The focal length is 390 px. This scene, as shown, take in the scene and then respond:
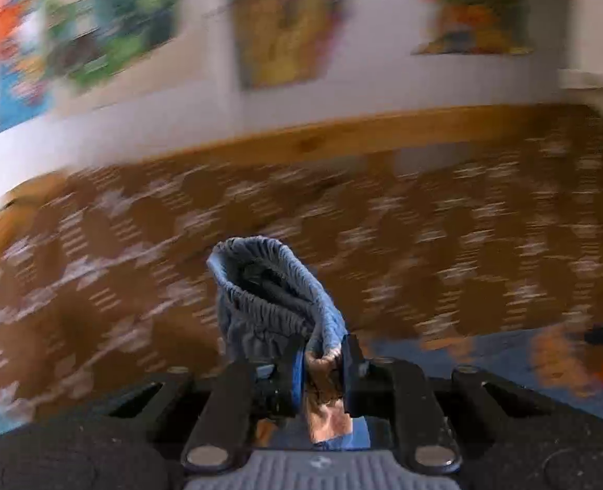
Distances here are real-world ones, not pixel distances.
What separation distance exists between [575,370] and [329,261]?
0.966ft

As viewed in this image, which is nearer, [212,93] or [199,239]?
[199,239]

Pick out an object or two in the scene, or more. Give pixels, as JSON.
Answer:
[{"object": "waistband", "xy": [273, 299]}]

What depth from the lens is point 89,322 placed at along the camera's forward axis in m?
0.285

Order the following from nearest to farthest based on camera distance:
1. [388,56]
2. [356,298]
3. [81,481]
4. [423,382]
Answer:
[81,481] < [423,382] < [356,298] < [388,56]

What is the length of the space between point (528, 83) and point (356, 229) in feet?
1.540

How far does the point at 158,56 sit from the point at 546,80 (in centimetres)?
69.6

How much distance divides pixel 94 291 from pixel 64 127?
1.236 feet

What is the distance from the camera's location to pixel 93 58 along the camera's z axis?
0.485 meters

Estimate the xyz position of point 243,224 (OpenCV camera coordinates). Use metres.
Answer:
(-0.065, -0.023, 0.433)

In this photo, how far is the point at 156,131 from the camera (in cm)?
55.5

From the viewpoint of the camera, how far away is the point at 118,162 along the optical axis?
56.4 centimetres

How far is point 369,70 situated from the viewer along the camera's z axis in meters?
0.561

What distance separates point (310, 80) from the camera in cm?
55.6

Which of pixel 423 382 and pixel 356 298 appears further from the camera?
pixel 356 298

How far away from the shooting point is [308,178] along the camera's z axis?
0.516 metres

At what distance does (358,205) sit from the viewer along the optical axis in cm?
50.4

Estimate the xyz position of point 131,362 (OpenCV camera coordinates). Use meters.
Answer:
(-0.138, 0.093, 0.279)
